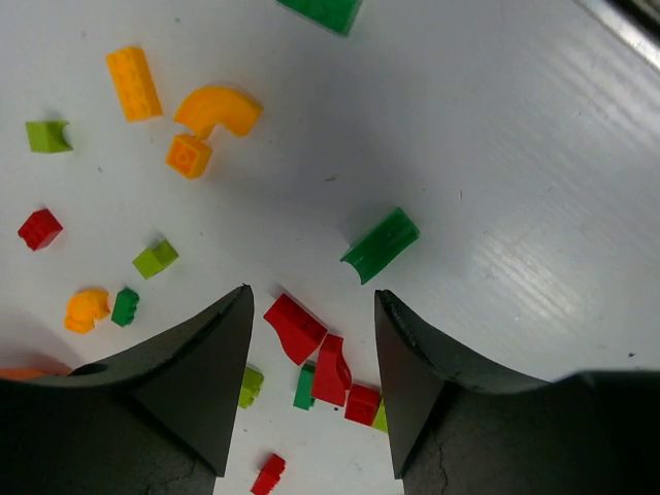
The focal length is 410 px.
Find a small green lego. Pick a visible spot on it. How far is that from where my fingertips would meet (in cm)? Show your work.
Where the fingertips would meet: at (312, 298), depth ≈ 14.9 cm
Small green lego: at (46, 133), depth ≈ 21.3 cm
Ahead = object depth - fingertip depth = 21.3 - 14.9 = 6.4 cm
Right of the fingertips ≈ -14.4 cm
Down from the fingertips ≈ -8.0 cm
Distance = sqrt(ahead^2 + right^2 + down^2) = sqrt(6.4^2 + (-14.4)^2 + (-8.0)^2) = 17.7 cm
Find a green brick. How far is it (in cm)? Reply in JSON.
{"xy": [127, 299], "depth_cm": 24.9}
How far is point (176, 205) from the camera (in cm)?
22.0
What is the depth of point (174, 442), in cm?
8.0
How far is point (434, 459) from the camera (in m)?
0.071
